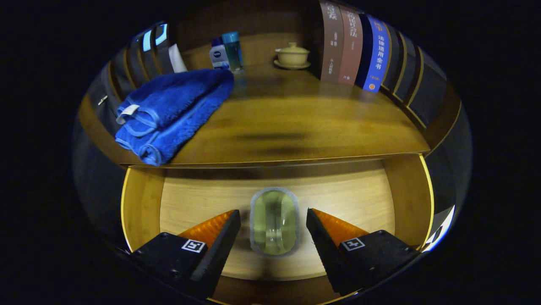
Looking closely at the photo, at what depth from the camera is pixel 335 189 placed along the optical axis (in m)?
0.219

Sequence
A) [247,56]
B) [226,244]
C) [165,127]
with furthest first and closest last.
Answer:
[247,56], [165,127], [226,244]

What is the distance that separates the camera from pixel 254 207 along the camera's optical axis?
0.202 m

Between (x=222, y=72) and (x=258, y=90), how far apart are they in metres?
0.068

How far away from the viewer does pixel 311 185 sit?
0.740ft

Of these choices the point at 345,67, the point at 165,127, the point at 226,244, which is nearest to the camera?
the point at 226,244

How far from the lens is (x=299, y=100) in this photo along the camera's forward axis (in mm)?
172

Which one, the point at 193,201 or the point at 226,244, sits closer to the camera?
the point at 226,244

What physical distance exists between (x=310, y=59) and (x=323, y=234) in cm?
36.8

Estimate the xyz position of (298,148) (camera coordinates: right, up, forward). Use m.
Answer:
(0.023, 0.010, 0.126)

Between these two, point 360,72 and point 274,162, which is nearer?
point 274,162

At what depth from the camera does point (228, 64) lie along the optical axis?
0.808 feet

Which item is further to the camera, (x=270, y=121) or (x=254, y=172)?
(x=254, y=172)

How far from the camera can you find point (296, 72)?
0.787 feet

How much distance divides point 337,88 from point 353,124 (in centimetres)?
11.0

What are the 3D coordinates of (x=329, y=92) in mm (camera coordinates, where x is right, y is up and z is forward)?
(90, 123, 187)

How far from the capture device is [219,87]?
165 millimetres

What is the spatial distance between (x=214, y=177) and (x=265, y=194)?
0.104m

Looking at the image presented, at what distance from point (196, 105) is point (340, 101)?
0.655 ft

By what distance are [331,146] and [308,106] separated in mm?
76

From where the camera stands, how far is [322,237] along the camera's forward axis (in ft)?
0.292

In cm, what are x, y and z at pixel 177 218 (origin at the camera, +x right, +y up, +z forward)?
(-19.1, -13.7, 19.9)

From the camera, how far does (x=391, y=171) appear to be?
202 mm
